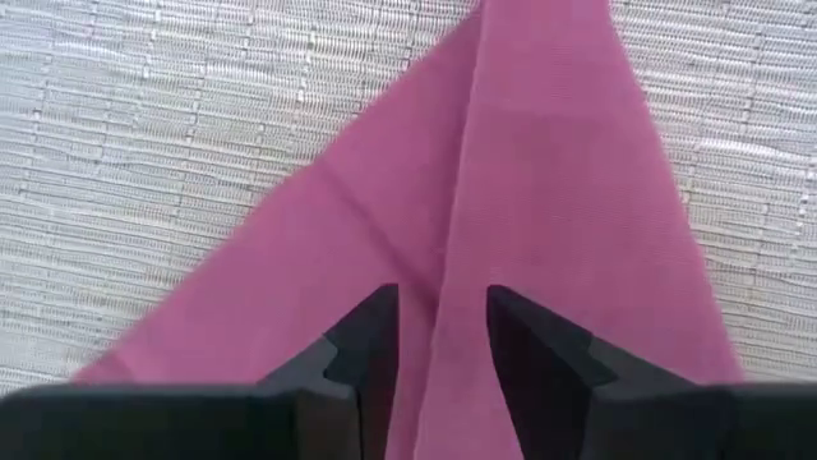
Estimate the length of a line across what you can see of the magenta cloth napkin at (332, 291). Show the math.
Real size ≈ 20.3 cm
Edge pixels: (87, 381), (669, 168)
Size in pixels = √((669 − 87)² + (381 − 168)²) = 620 px
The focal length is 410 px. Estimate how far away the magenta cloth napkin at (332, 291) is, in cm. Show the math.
Distance = focal length × real size / size in pixels = 410 × 20.3 / 620 = 13.4 cm
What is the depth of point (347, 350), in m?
0.068
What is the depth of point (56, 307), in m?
0.138
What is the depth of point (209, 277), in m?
0.137
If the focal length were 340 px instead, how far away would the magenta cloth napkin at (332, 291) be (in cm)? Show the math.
Distance = focal length × real size / size in pixels = 340 × 20.3 / 620 = 11.1 cm
